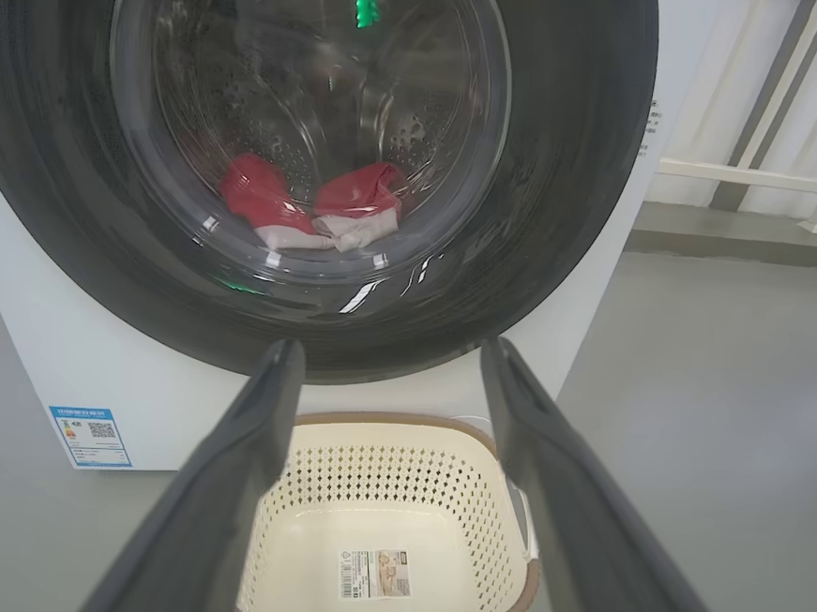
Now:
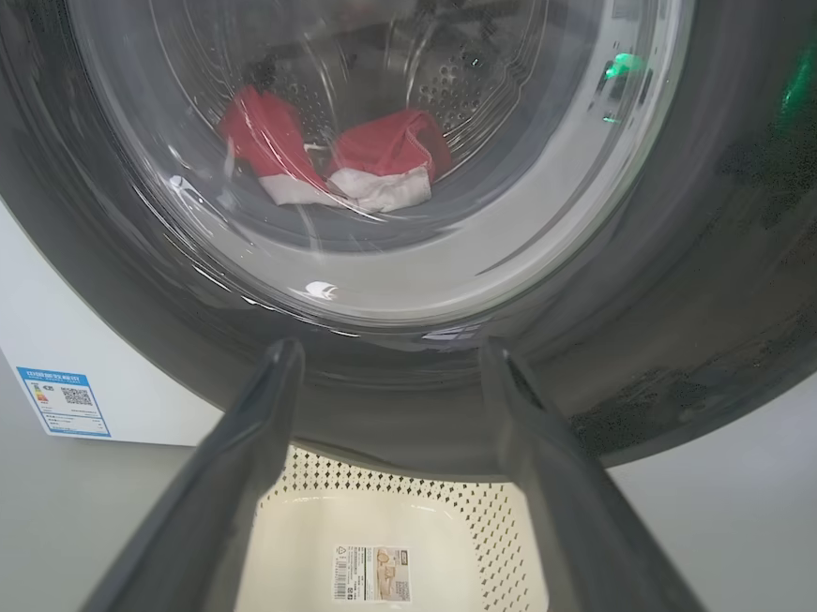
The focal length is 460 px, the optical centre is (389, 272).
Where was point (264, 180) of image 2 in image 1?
[259, 230]
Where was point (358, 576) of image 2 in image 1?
[362, 577]
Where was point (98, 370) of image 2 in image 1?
[122, 404]
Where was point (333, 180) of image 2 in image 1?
[316, 225]
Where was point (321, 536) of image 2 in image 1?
[327, 543]
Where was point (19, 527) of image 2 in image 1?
[53, 553]
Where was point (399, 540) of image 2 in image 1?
[398, 542]
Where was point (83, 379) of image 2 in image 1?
[108, 413]
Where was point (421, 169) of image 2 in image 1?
[390, 210]
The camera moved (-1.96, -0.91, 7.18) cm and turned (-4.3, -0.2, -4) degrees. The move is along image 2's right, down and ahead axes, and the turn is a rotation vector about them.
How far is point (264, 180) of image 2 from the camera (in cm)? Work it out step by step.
In image 1: (259, 230)
Lens distortion: small
With the camera's turn undone = (259, 230) rotated by (4.3, 0.2, 4) degrees = (264, 186)
Parallax in y = 186 − 180 = 6 px, too small to triangulate
Estimated depth ≈ 39.6 cm
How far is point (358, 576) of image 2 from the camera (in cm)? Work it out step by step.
In image 1: (362, 577)
Lens distortion: small
With the camera's turn undone = (362, 577) rotated by (4.3, 0.2, 4) degrees = (346, 527)
Parallax in y = 527 − 576 = -49 px
Pixels from centre = 527 − 272 = 255 px
Depth = (focal length × move down − pixels from centre × move ahead) ÷ parallax = (460 × (-0.91) − 255 × 7.18) ÷ (-49) = (-418.6 − 1830.9) ÷ (-49) = -2249.5 ÷ (-49) = 45.9 cm
